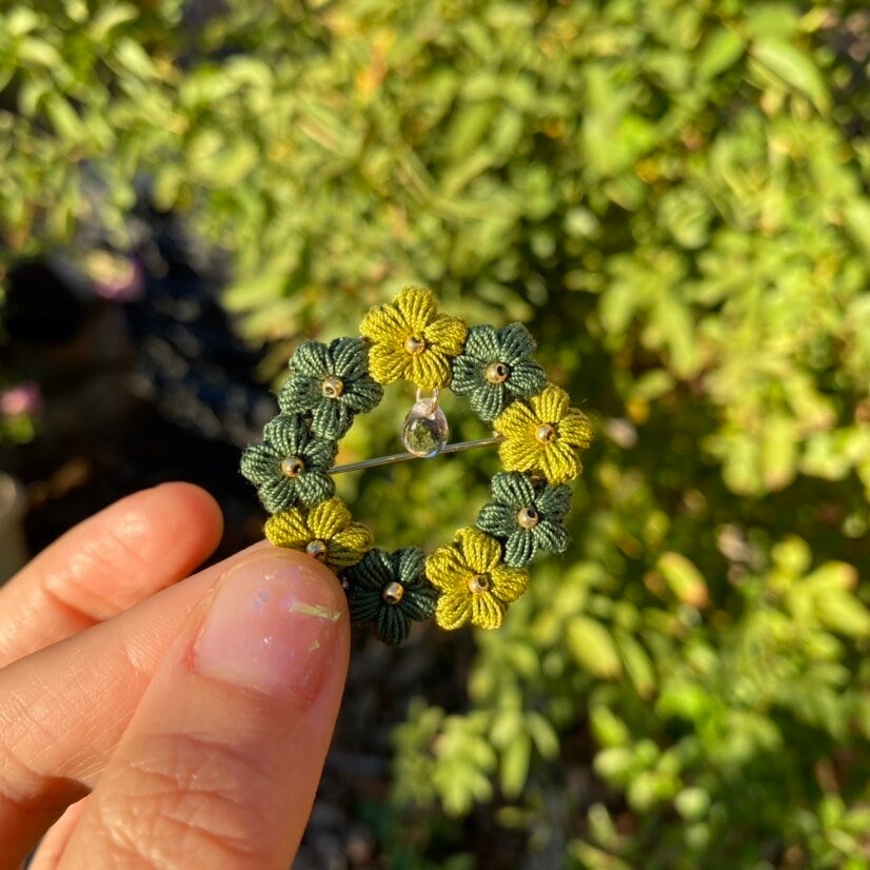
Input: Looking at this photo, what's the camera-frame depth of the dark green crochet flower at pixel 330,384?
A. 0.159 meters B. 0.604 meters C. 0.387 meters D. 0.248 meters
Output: A.
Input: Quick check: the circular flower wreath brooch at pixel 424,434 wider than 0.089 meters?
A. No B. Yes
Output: A.
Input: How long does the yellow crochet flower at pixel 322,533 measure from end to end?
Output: 0.014 meters
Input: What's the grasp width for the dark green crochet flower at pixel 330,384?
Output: 0.012 meters
